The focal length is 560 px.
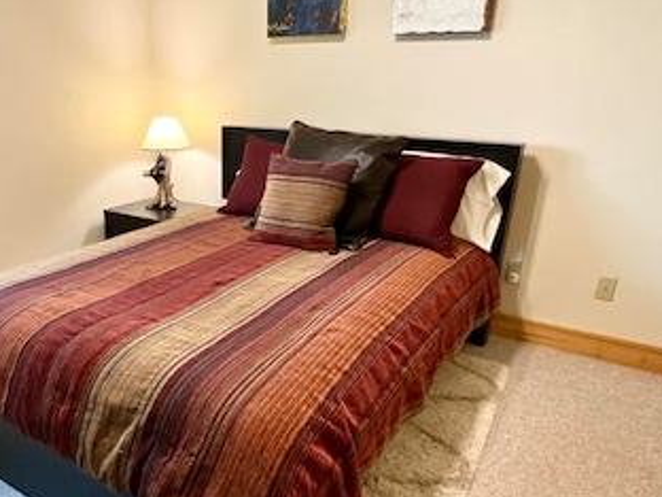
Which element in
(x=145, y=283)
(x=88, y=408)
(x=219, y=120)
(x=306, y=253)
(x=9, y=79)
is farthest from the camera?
(x=219, y=120)

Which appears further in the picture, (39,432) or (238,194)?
(238,194)

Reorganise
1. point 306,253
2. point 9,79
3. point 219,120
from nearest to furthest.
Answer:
point 306,253 < point 9,79 < point 219,120

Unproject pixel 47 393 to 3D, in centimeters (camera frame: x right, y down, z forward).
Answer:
(-74, 38, 131)

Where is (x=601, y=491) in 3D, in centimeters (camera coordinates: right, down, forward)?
(84, 79, 191)

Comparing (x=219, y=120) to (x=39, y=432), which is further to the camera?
(x=219, y=120)

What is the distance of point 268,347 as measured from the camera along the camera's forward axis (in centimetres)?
141

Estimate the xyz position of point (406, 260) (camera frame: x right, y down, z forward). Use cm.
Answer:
(26, 6, 223)

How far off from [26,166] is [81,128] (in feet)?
1.45

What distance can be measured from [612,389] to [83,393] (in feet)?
7.22

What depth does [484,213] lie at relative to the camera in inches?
103

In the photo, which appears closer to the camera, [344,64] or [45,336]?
[45,336]

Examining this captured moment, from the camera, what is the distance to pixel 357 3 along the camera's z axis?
2914 millimetres

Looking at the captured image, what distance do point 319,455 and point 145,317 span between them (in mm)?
653

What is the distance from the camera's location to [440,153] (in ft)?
9.16

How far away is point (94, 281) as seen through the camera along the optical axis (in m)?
1.75

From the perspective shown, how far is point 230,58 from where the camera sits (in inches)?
130

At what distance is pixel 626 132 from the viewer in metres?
2.60

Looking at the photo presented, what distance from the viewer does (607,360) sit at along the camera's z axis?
111 inches

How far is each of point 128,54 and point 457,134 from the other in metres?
2.03

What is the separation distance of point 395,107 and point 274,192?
0.89 meters

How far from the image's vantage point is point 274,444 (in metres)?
1.13

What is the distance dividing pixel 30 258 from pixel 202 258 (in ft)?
5.06
